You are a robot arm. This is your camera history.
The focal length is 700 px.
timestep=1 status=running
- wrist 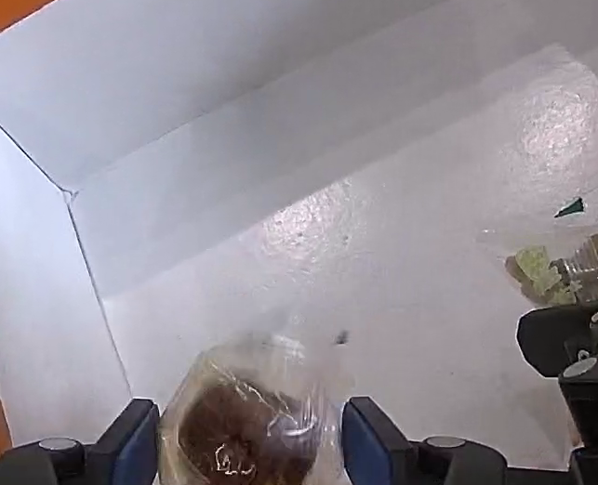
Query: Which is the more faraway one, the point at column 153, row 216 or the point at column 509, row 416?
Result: the point at column 153, row 216
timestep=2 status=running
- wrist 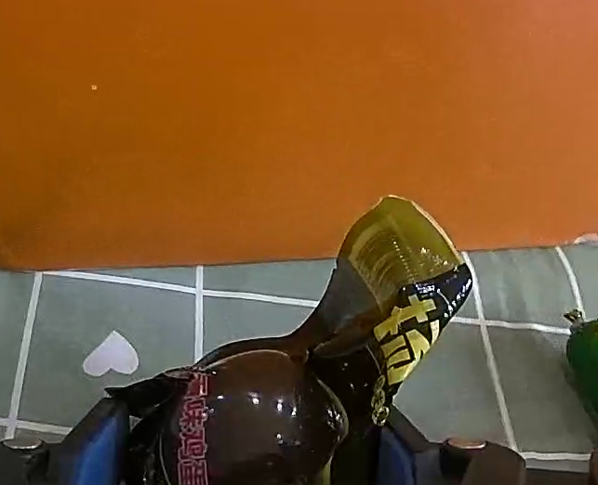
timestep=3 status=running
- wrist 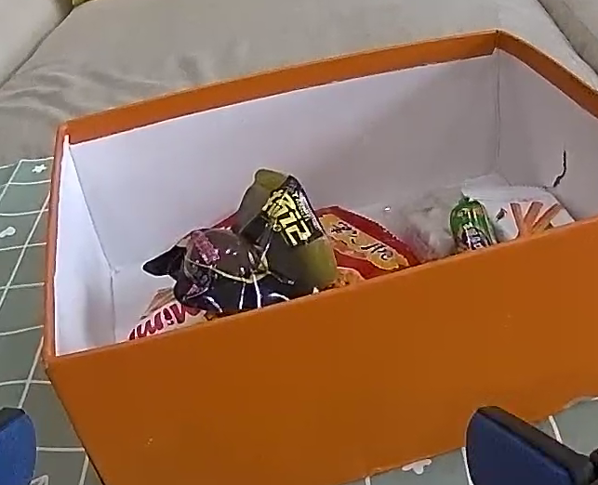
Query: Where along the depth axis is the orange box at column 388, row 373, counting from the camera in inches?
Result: 10.5 inches
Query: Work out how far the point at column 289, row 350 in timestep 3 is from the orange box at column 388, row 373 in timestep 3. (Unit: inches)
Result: 1.8 inches
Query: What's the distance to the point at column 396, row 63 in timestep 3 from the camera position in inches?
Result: 16.9 inches
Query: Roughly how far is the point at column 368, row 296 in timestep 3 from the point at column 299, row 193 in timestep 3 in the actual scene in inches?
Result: 5.0 inches
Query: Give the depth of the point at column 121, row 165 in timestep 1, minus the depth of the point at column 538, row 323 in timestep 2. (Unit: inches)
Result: 1.6 inches
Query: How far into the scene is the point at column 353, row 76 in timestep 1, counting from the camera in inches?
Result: 11.8 inches
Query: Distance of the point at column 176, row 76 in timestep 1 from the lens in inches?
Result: 10.8 inches
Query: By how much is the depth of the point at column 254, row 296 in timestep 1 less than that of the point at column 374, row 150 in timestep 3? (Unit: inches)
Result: 7.5 inches
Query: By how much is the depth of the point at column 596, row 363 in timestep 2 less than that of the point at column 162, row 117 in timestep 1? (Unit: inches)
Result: 3.1 inches
